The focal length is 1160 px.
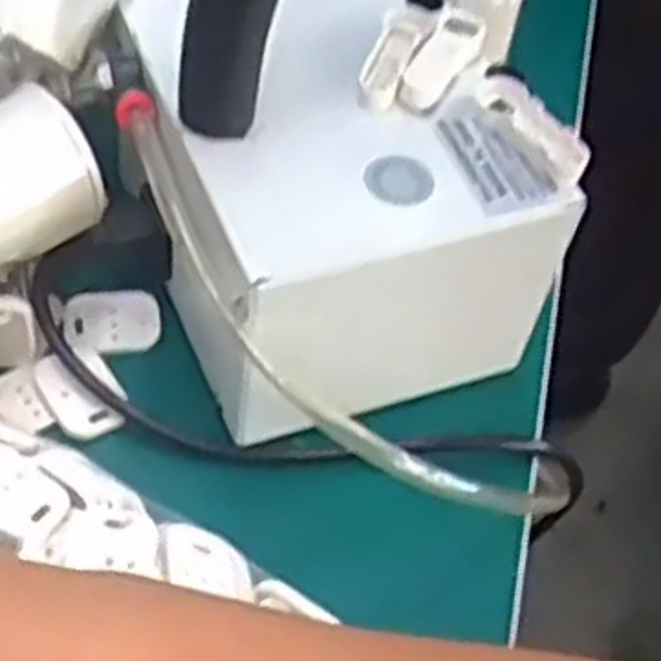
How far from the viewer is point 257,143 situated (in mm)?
420

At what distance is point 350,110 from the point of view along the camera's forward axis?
43.5 cm

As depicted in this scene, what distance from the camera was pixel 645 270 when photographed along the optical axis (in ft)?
4.021

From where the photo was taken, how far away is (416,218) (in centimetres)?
40.2

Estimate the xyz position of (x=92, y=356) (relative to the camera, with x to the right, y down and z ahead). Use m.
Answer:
(-0.098, 0.010, 0.472)

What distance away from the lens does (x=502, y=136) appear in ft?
1.415

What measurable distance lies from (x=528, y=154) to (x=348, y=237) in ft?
0.254

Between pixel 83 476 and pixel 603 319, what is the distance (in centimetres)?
93.6

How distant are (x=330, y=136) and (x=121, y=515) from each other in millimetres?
155

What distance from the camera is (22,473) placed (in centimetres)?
39.0

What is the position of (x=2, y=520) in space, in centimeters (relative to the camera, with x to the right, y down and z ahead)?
(-10.9, 6.3, 37.9)

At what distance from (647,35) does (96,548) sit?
894mm

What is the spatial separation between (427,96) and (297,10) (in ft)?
0.216

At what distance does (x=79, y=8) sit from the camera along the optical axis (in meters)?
0.435

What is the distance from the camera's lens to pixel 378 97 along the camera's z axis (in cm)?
43.6

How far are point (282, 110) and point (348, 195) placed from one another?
0.141ft

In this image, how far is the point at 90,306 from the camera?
49.3cm

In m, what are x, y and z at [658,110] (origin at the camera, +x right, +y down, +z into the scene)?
(0.311, -0.208, 1.146)
